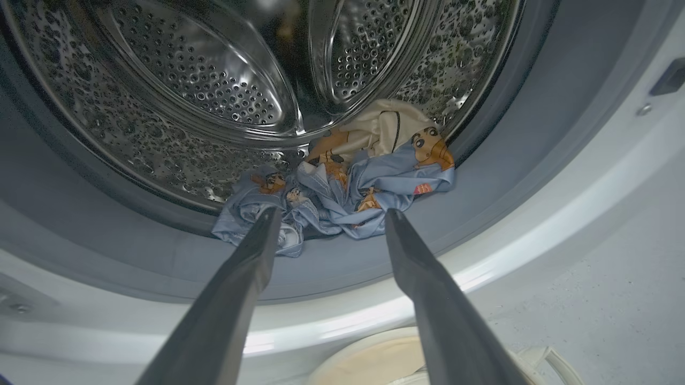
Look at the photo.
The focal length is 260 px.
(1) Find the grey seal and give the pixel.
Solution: (481, 214)
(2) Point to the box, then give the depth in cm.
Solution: No box in view, so I can't say.
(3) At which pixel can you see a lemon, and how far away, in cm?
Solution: I'd need a view that shows the lemon, and this one doesn't.
